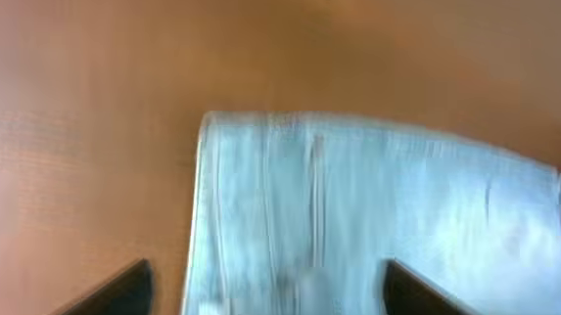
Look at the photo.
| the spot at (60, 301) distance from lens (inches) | 6.7 |
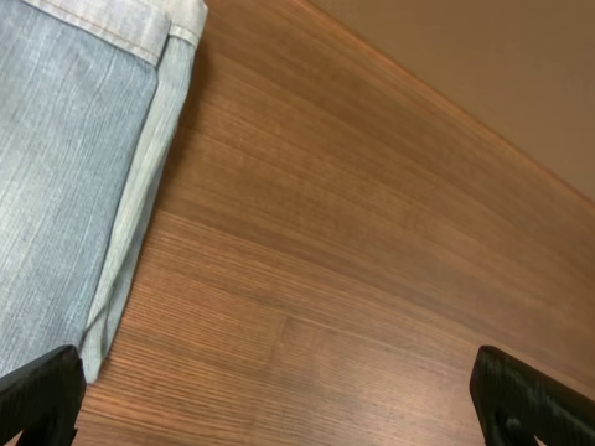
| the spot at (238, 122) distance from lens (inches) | 12.6 |
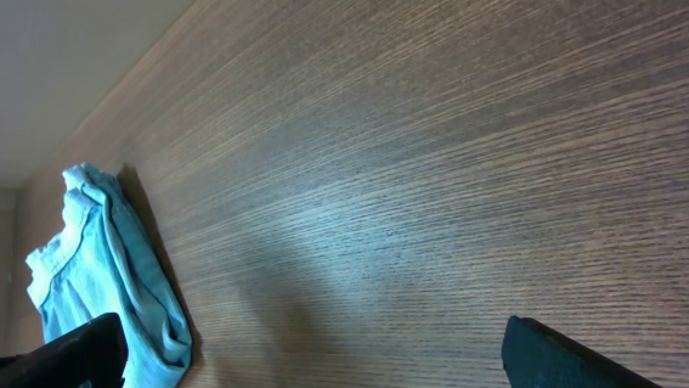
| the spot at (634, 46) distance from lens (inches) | 6.2 |
